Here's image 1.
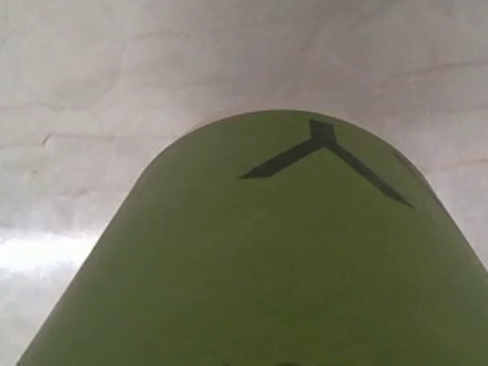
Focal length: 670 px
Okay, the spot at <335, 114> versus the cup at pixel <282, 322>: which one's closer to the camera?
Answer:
It's the cup at pixel <282, 322>.
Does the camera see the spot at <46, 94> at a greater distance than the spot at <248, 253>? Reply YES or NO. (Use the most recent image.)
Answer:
YES.
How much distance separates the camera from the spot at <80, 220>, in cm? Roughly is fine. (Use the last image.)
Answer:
Its depth is about 19cm.
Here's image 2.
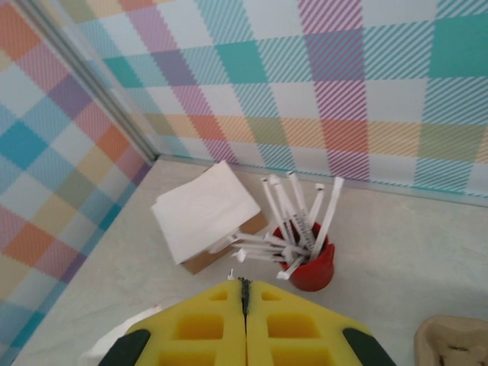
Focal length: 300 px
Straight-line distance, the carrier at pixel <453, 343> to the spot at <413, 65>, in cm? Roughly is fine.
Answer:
The distance is about 39cm.
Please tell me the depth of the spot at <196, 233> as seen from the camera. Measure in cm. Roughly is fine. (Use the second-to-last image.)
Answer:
Roughly 8cm.
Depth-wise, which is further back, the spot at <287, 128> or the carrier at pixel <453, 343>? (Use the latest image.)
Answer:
I'd go with the spot at <287, 128>.
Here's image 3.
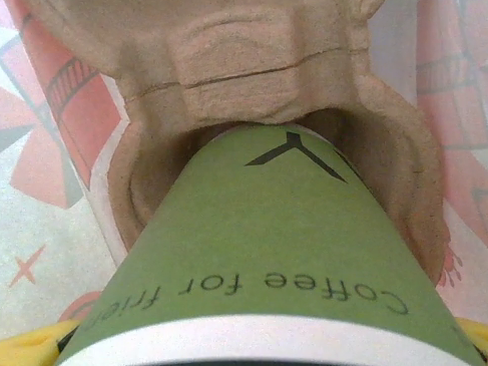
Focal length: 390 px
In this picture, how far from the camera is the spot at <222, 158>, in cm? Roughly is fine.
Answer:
About 10cm from the camera.
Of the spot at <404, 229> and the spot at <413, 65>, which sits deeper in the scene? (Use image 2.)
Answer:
The spot at <404, 229> is deeper.
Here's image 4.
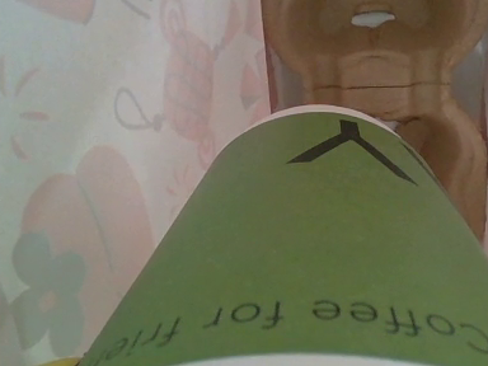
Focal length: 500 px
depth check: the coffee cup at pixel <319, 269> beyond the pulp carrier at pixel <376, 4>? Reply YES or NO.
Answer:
NO.
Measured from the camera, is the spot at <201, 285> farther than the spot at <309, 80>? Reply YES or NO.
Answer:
NO.
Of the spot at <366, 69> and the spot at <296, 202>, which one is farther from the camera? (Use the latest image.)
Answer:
The spot at <366, 69> is farther.
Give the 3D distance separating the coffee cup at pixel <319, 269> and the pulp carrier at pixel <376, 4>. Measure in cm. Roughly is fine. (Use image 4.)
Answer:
Just about 21cm.
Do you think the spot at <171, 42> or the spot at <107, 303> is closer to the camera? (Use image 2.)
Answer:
That's the spot at <171, 42>.
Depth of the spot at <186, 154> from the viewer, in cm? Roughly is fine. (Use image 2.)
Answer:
The camera is 94cm from the spot at <186, 154>.
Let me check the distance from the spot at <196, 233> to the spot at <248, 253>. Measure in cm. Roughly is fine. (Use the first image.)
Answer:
~1cm
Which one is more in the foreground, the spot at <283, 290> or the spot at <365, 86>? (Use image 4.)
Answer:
Pretty sure it's the spot at <283, 290>.
